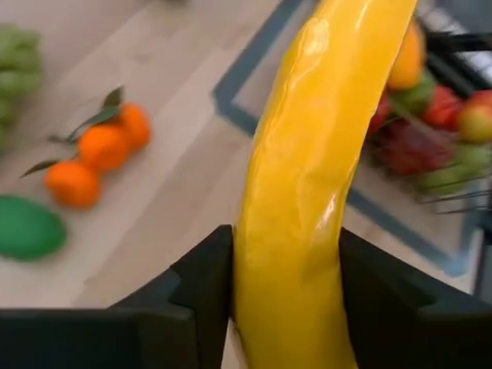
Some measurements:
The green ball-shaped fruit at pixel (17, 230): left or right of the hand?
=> left
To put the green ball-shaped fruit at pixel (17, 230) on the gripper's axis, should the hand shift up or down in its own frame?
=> down
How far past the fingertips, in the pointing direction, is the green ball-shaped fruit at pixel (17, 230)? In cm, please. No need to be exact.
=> 12 cm
